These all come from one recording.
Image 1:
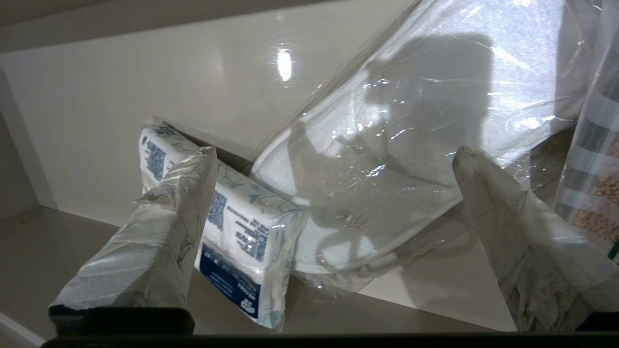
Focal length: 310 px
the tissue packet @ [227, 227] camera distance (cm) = 22.6
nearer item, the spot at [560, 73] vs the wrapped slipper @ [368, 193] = spot at [560, 73]
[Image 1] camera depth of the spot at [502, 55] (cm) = 14.6
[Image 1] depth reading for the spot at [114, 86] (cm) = 33.2
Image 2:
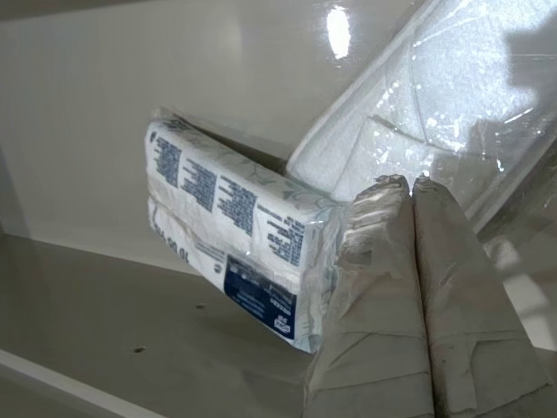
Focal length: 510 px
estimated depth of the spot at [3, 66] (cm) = 56.8
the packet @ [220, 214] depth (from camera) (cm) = 35.3
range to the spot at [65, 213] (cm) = 60.0
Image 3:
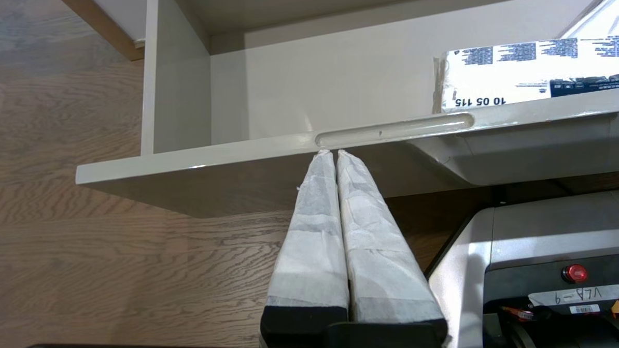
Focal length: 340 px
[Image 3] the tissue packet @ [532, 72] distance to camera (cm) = 42.8
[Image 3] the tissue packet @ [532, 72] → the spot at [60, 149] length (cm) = 126.8
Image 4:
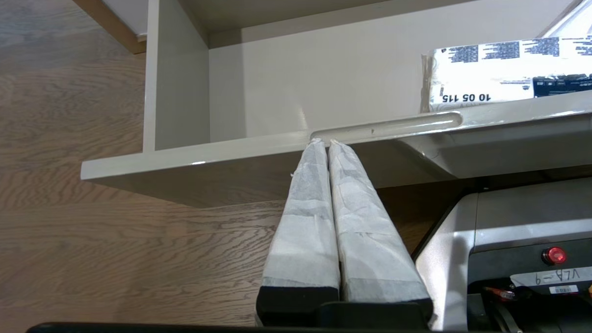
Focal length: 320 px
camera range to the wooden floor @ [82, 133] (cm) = 108.5
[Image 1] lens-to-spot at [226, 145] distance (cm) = 28.7
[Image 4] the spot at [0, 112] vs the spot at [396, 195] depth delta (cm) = 36.9
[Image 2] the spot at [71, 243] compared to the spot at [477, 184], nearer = spot at [477, 184]
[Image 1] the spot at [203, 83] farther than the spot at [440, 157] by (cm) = 10.3
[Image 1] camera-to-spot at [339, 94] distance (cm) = 19.7
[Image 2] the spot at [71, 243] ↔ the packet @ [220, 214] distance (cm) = 32.9
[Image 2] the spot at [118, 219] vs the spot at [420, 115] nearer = spot at [420, 115]
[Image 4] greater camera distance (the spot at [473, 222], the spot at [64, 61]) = spot at [64, 61]
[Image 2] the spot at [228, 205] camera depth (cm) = 34.5
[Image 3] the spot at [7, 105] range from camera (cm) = 117.1
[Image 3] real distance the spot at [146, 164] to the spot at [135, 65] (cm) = 98.9
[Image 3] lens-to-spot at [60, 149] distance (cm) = 107.9
